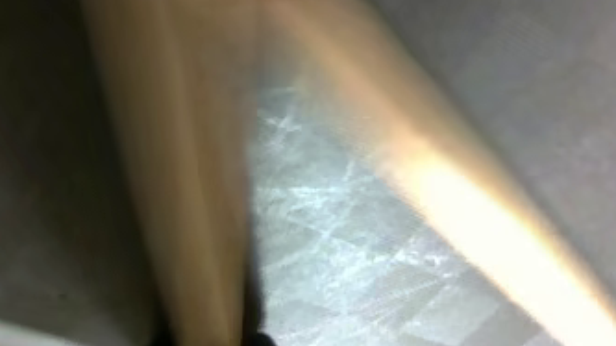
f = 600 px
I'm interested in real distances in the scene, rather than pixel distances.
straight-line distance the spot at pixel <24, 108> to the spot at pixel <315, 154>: 1.4 inches
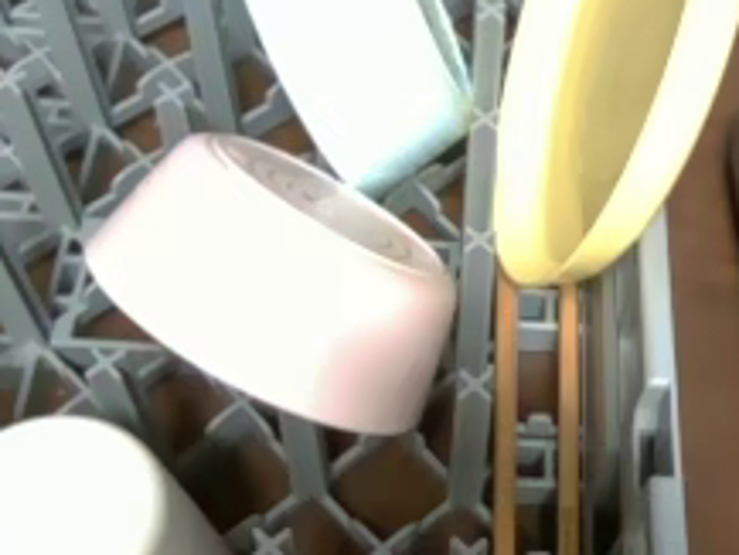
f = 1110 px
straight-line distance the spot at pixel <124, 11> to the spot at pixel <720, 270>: 11.3 inches
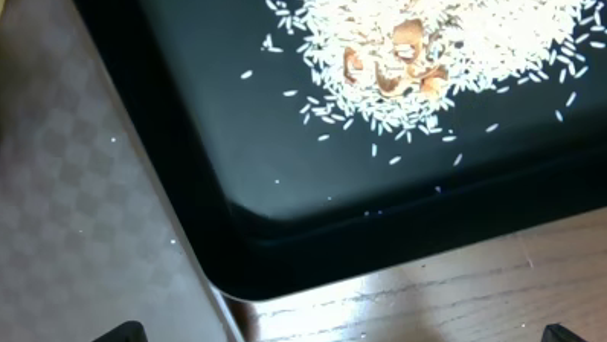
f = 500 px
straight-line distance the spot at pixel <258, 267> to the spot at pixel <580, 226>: 6.9 inches
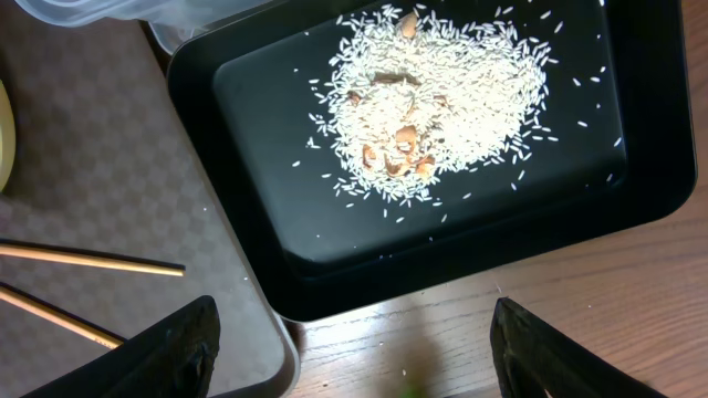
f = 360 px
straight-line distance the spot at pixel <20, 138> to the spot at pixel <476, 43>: 12.6 inches
